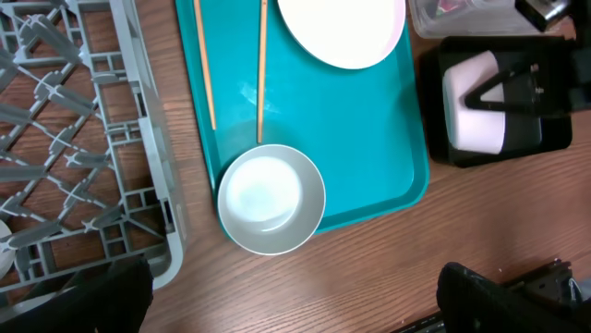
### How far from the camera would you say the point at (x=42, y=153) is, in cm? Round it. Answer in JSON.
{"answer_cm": 29}

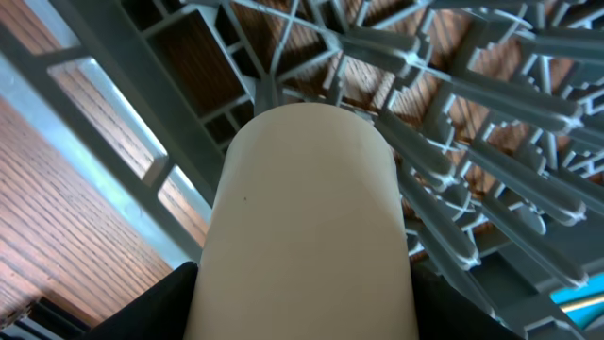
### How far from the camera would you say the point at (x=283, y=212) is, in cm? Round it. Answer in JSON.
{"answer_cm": 8}

